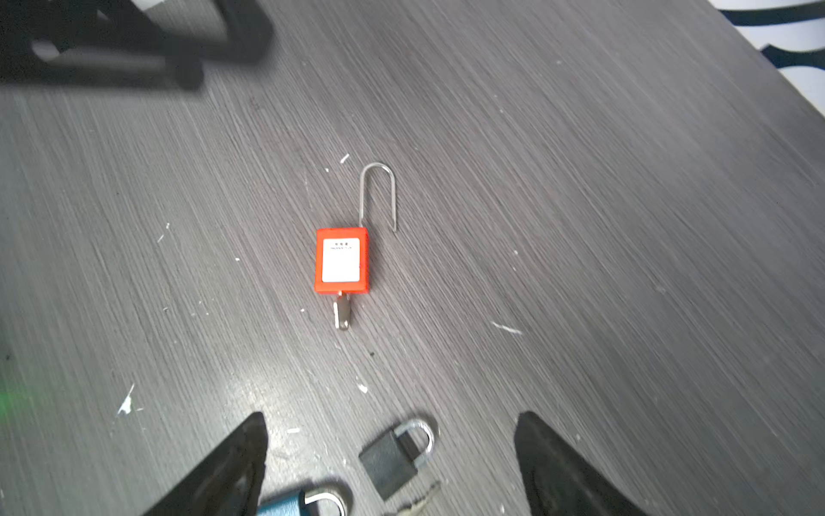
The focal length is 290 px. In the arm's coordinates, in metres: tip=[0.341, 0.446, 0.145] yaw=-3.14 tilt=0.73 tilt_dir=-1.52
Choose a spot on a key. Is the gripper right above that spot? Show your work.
Key: at (342, 313)
Where the gripper would land: (399, 379)
Gap right in the image ≈ -0.044 m
Gap up in the image ≈ 0.045 m
Image right, in the arm's axes = (cos(yaw), sin(yaw)) = (cos(-3.14), sin(-3.14)) = (-1.000, -0.002)
Image up, in the arm's axes = (-sin(yaw), cos(yaw)) = (0.002, -1.000)
Move = gap right · image right + gap up · image up = -0.044 · (-1.000, -0.002) + 0.045 · (0.002, -1.000) = (0.044, -0.045) m
Goal = tip + move = (0.341, 0.446) + (0.044, -0.045) = (0.385, 0.401) m
Distance to move = √(0.044² + (-0.045)²) = 0.063 m
Lined up (within 0.02 m)? 0.063 ≥ 0.02, so no
